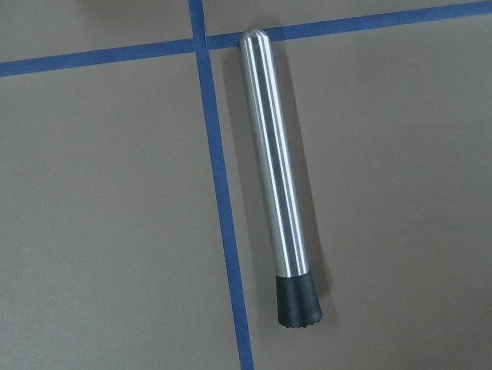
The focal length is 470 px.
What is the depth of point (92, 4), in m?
0.332
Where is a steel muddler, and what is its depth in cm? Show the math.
Pixel: (277, 189)
Edges: (259, 30), (301, 327)
Apparent size = √((301 − 259)² + (327 − 30)²) = 300 px
Physical size ≈ 21.1 cm
Depth = focal length × physical size / apparent size = 470 × 21.1 / 300 = 33.1 cm
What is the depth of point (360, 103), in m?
0.347
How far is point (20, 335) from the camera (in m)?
0.341
